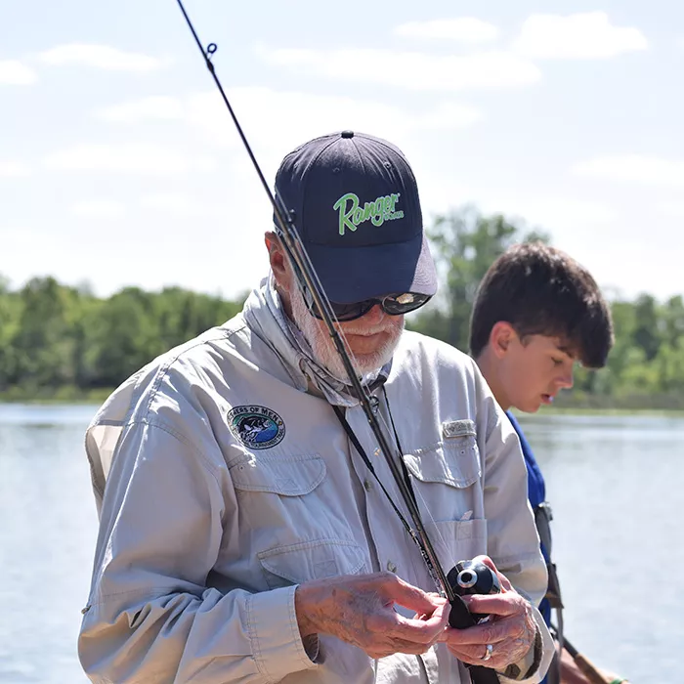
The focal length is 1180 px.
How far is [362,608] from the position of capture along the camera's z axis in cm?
222

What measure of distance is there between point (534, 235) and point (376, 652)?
69.6 m

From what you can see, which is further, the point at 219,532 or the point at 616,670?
the point at 616,670

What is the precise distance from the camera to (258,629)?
2.29m

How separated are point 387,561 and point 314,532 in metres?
0.20

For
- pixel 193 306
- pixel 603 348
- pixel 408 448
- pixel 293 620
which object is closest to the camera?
pixel 293 620

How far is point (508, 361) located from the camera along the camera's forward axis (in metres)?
3.87

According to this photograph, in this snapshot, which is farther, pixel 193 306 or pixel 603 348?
pixel 193 306

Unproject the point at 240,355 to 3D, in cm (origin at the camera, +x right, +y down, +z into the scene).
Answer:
(-22, 3, 259)

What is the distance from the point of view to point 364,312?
2.54m

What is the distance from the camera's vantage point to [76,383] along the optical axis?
5806 cm

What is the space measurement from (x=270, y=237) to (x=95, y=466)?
2.10 feet

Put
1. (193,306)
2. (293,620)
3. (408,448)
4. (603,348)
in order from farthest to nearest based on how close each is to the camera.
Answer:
(193,306)
(603,348)
(408,448)
(293,620)

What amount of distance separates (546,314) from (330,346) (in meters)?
1.52

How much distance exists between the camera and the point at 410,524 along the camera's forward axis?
2570 mm

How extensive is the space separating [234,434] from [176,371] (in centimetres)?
18

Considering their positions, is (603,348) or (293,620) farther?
(603,348)

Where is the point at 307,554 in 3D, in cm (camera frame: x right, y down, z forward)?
(-7, 44, 242)

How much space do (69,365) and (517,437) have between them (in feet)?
192

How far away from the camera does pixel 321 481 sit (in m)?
2.52

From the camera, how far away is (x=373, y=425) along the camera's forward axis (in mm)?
2479

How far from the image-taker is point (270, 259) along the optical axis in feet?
8.73

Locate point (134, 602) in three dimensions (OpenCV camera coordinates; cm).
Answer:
(-41, 51, 230)
